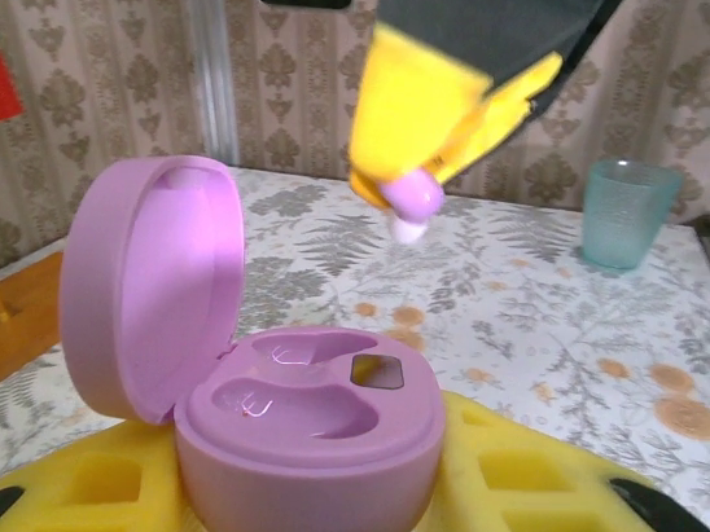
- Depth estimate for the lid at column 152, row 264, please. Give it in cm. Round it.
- 8 cm
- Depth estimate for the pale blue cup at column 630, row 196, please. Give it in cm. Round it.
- 46 cm
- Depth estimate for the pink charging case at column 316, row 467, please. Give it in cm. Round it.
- 6 cm
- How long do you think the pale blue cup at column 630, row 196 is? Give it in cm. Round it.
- 11 cm
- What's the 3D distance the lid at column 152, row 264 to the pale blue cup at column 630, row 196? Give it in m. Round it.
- 0.50 m
